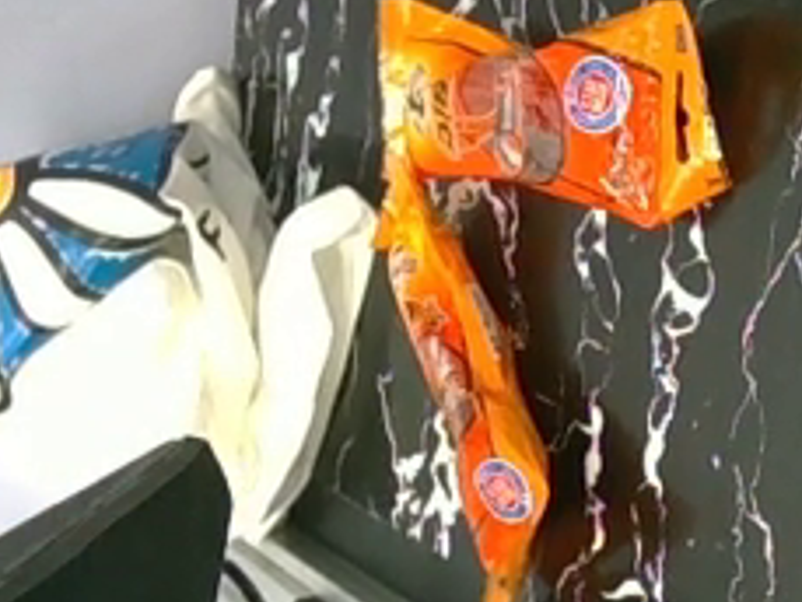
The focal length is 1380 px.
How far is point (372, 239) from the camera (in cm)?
58.4
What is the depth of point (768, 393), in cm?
42.8
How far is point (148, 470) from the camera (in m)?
0.13
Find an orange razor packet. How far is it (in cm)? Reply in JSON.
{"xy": [464, 348], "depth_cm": 52.5}
